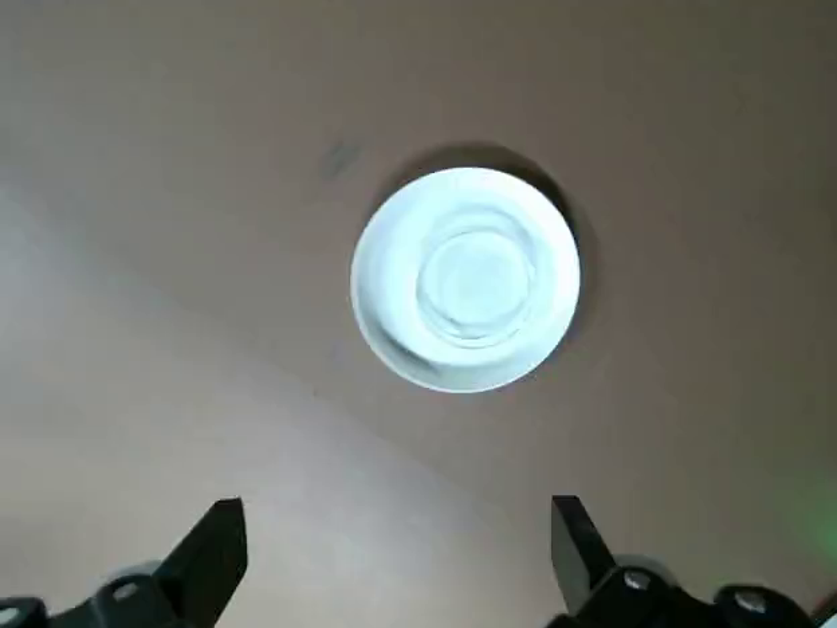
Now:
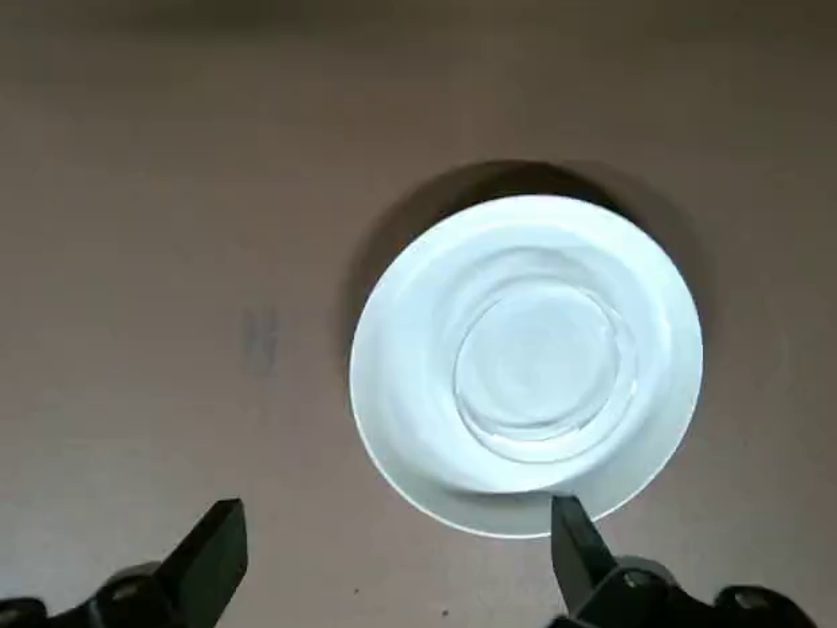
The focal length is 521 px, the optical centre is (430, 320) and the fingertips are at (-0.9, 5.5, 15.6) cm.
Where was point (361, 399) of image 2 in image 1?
[360, 256]
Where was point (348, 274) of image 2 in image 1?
[400, 166]
